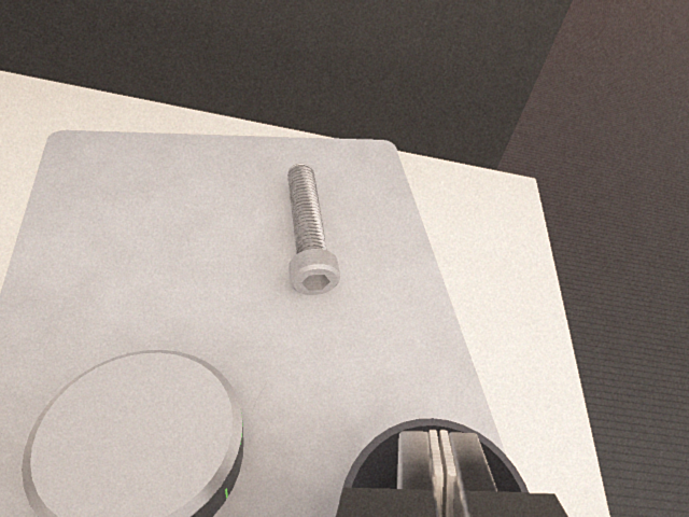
Query: From the jaws, how far left or right is the bolt seen at (312, 255)? Write numbers in words.
Result: Left: sixty-six millimetres
Query: Check: the can seen at (137, 441) lies to the left of the end effector? (yes/no)
Result: Yes
Query: Which way should you move, and how far in each direction, so you point directly at point (59, 492)? Write numbers in words.
Result: Left: one hundred forty-three millimetres, down: thirty-four millimetres
Query: Can you see if point (173, 396) is left of the fingertips? (yes/no)
Result: Yes
Query: If we only count the gripper's forward direction, how far is the can seen at (137, 441) from the fingertips? Write numbers in words.
Result: Seventy-four millimetres
Query: Could you estimate how far point (422, 267) is from the fingertips of the gripper? Write numbers in words.
Result: Two hundred twenty-nine millimetres
